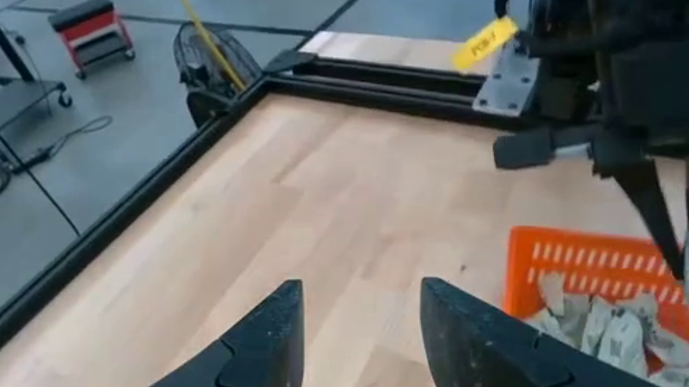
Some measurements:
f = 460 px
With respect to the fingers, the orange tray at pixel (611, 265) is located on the right.
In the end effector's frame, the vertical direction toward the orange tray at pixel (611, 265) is down.
